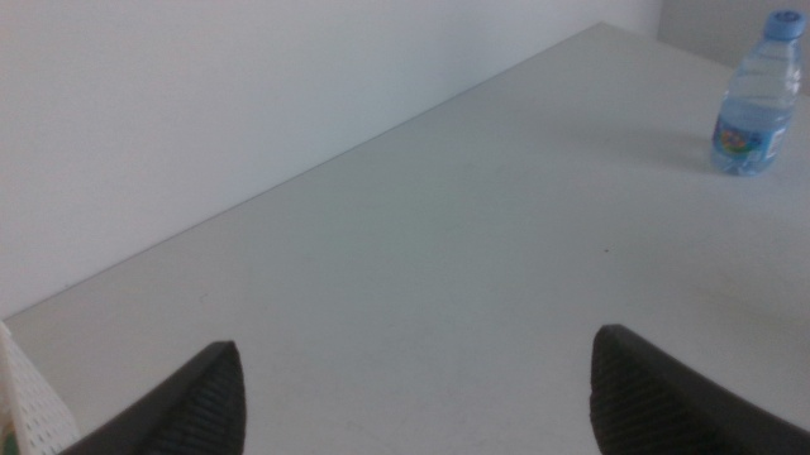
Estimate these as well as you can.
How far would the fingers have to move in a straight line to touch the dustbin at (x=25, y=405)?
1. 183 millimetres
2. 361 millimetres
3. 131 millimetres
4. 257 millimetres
2. 361 millimetres
